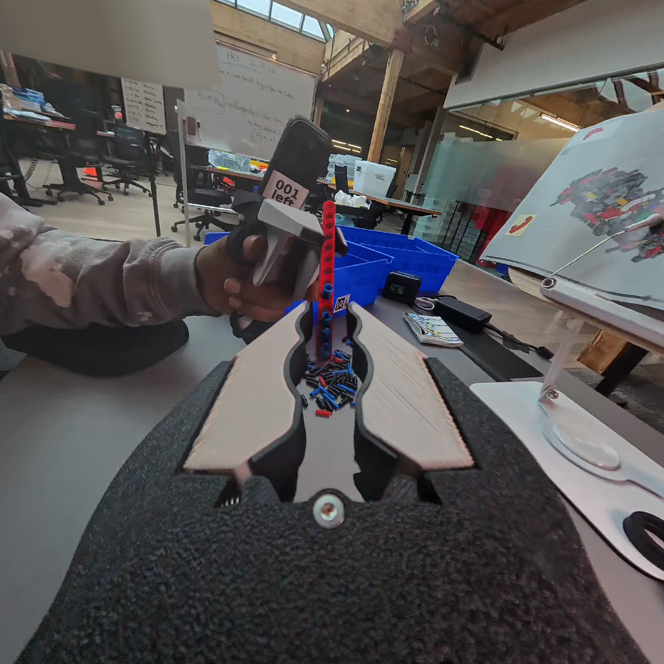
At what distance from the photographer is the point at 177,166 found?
9.157ft

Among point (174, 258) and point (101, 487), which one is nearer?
point (101, 487)

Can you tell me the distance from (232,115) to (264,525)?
102.83 inches

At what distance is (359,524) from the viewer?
50mm

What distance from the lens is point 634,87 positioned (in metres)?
3.28

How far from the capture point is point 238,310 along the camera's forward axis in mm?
252

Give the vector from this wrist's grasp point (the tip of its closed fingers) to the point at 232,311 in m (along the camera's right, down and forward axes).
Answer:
(-0.098, -0.006, 0.121)

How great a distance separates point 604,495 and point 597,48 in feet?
17.06

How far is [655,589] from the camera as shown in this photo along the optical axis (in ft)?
0.68

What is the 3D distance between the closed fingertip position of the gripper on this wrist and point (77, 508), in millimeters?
217

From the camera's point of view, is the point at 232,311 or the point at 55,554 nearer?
the point at 55,554

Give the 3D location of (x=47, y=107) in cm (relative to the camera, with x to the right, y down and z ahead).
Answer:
(-375.1, -297.0, 367.8)

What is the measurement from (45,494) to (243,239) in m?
0.22

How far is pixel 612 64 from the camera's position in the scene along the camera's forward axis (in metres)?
3.03

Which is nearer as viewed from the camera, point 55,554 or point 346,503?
point 346,503

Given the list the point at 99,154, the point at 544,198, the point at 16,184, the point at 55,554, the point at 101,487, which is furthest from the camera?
the point at 99,154

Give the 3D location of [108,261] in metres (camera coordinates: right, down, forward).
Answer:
(-0.213, -0.067, 0.266)

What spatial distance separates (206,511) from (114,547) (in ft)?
0.05

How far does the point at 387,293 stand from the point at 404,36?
6.09 m

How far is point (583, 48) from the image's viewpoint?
128.77 inches

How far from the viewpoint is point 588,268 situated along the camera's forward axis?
280 millimetres

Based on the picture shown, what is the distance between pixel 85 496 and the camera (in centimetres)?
19.2

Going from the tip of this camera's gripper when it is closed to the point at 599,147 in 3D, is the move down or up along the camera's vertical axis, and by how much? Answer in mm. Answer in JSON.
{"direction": "up", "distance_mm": 198}

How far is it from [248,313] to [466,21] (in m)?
6.68

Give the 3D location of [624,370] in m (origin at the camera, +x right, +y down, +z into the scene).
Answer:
(1.618, 0.211, 1.540)

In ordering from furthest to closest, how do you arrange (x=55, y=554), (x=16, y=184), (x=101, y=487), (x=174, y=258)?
(x=16, y=184), (x=174, y=258), (x=101, y=487), (x=55, y=554)

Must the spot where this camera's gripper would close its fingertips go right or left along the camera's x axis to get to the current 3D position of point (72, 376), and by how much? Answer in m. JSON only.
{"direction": "left", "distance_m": 0.261}
